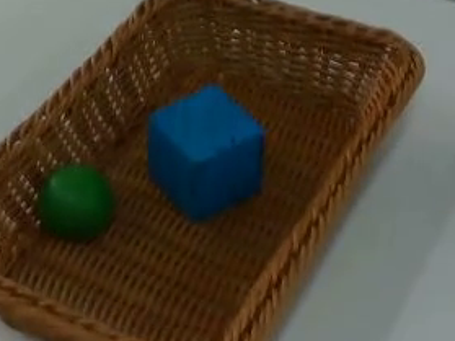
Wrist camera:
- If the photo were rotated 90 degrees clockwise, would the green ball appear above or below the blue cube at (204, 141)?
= above
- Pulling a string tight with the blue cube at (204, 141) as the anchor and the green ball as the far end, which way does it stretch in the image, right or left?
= left
